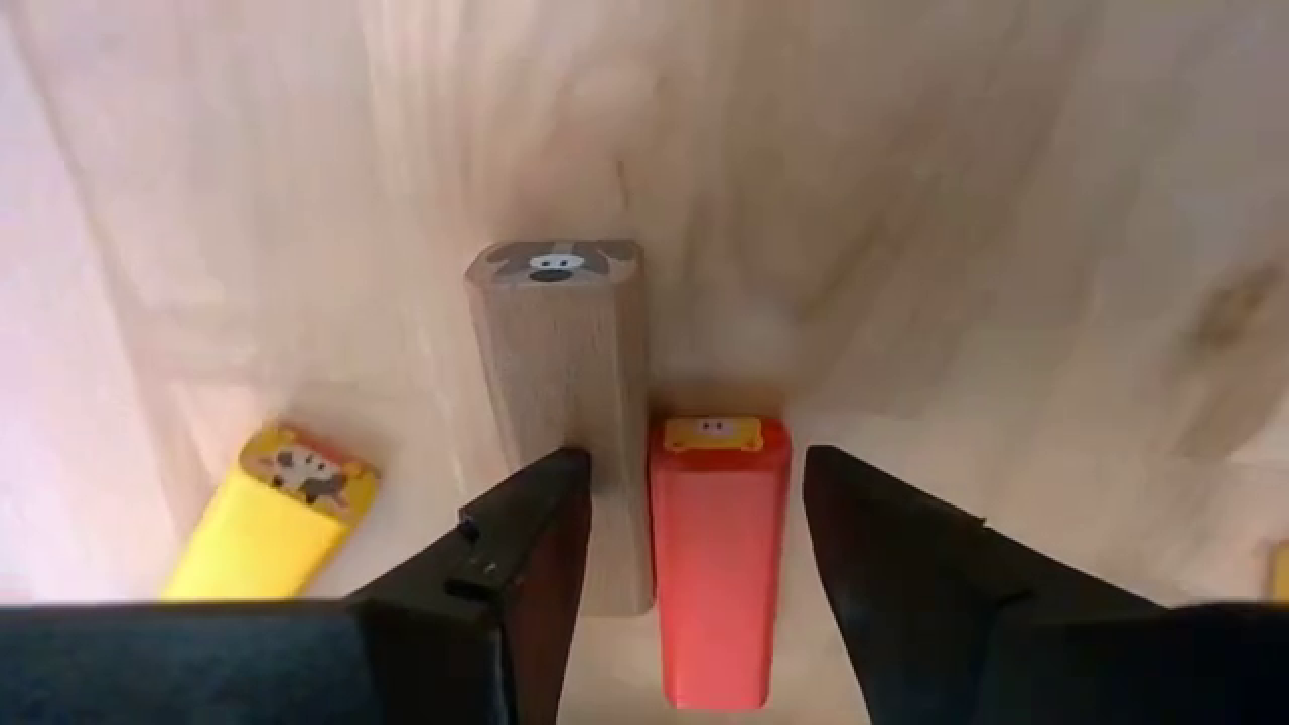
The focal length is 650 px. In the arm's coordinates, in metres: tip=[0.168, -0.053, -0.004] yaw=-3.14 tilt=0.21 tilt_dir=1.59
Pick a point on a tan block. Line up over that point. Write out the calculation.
Tan block: pixel (558, 393)
Spot straight below the gripper: (710, 481)
Error right in the picture ≈ -0.024 m
Error up in the picture ≈ 0.018 m
Picture right, in the arm's axes = (cos(yaw), sin(yaw)) = (cos(-3.14), sin(-3.14)) = (-1.000, -0.002)
Picture up, in the arm's axes = (-sin(yaw), cos(yaw)) = (0.002, -1.000)
Move = error right × picture right + error up × picture up = -0.024 × (-1.000, -0.002) + 0.018 × (0.002, -1.000) = (0.024, -0.018) m
Goal = tip + move = (0.168, -0.053) + (0.024, -0.018) = (0.192, -0.071) m
Length of the move = √(0.024² + (-0.018)²) = 0.030 m
Lined up already (within 0.02 m)? 0.030 ≥ 0.02, so no
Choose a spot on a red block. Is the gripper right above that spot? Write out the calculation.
Red block: pixel (718, 554)
Spot straight below the gripper: (710, 481)
Error right in the picture ≈ 0.002 m
Error up in the picture ≈ -0.017 m
Picture right, in the arm's axes = (cos(yaw), sin(yaw)) = (cos(-3.14), sin(-3.14)) = (-1.000, -0.002)
Picture up, in the arm's axes = (-sin(yaw), cos(yaw)) = (0.002, -1.000)
Move = error right × picture right + error up × picture up = 0.002 × (-1.000, -0.002) + (-0.017) × (0.002, -1.000) = (-0.002, 0.017) m
Goal = tip + move = (0.168, -0.053) + (-0.002, 0.017) = (0.166, -0.036) m
Length of the move = √((-0.002)² + 0.017²) = 0.017 m
Lined up (within 0.02 m)? 0.017 < 0.02, so yes
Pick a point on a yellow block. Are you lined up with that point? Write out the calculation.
Yellow block: pixel (264, 526)
Spot straight below the gripper: (710, 481)
Error right in the picture ≈ -0.083 m
Error up in the picture ≈ -0.016 m
Picture right, in the arm's axes = (cos(yaw), sin(yaw)) = (cos(-3.14), sin(-3.14)) = (-1.000, -0.002)
Picture up, in the arm's axes = (-sin(yaw), cos(yaw)) = (0.002, -1.000)
Move = error right × picture right + error up × picture up = -0.083 × (-1.000, -0.002) + (-0.016) × (0.002, -1.000) = (0.083, 0.016) m
Goal = tip + move = (0.168, -0.053) + (0.083, 0.016) = (0.251, -0.037) m
Length of the move = √(0.083² + 0.016²) = 0.085 m
Lined up (within 0.02 m)? 0.085 ≥ 0.02, so no
